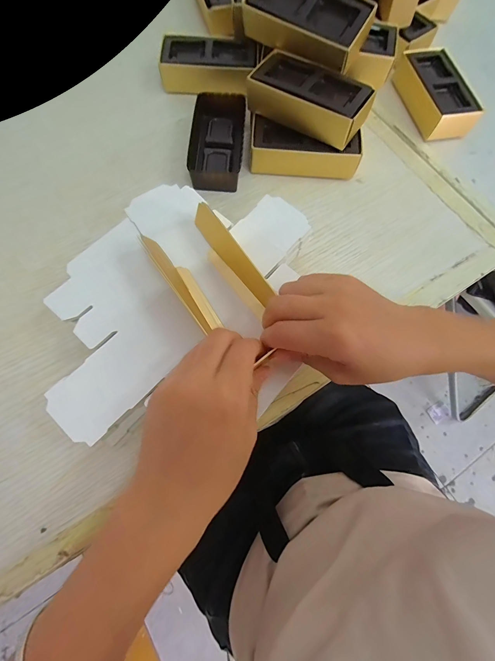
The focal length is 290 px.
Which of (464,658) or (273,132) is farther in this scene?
(273,132)

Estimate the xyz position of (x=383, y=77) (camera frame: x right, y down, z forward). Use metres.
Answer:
(0.151, -0.279, 0.325)

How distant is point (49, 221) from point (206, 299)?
0.200 metres

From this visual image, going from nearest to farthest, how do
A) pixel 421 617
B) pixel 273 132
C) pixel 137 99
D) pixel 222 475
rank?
pixel 222 475
pixel 421 617
pixel 273 132
pixel 137 99

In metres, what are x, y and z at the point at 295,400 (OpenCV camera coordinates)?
(0.041, 0.060, 0.255)

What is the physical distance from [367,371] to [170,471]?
127 millimetres

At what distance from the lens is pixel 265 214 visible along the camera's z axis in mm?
264

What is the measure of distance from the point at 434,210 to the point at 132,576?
41.0 cm

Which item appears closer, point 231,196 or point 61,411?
point 61,411

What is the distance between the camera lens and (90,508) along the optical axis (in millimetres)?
224

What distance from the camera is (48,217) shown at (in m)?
0.303

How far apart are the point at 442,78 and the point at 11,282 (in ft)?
1.750

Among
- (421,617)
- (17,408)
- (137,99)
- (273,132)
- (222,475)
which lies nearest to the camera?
(222,475)

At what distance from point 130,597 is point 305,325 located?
0.560ft

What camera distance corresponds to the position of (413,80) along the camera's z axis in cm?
35.0

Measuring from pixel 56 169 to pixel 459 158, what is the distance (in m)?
0.467

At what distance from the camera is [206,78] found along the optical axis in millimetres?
353

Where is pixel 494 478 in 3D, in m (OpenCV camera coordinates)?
(0.760, 0.455, 0.904)

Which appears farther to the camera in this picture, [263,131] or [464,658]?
[263,131]

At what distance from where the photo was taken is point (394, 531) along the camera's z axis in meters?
0.247

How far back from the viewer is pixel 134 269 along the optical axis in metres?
0.246

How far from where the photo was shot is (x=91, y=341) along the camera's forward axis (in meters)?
0.226

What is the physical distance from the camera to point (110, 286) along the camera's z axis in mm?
241
